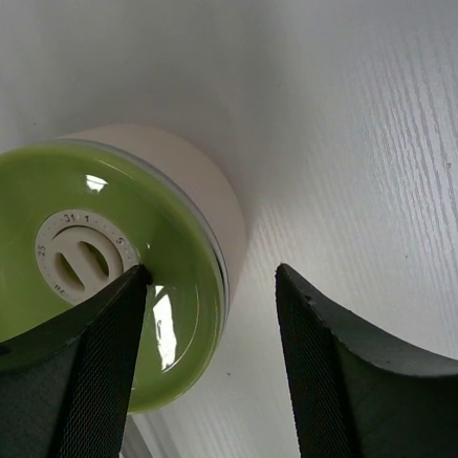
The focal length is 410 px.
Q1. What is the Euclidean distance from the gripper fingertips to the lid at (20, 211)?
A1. About 7.3 centimetres.

